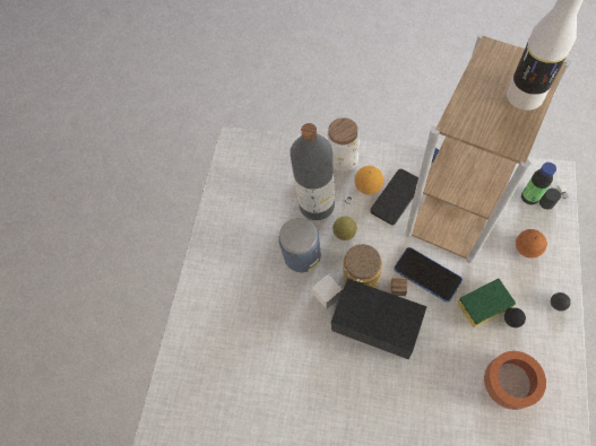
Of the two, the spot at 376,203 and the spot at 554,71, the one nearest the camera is the spot at 554,71.
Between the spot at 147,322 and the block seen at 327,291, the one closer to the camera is the block seen at 327,291.
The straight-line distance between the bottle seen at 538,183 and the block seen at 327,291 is 52.8 centimeters.
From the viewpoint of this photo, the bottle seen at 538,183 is 116.1 centimeters away.
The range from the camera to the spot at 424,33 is 246.6 centimeters.
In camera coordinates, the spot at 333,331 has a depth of 115.2 centimeters.
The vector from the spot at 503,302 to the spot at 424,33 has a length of 172.3 centimeters.
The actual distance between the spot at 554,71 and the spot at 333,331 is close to 66.8 centimeters.
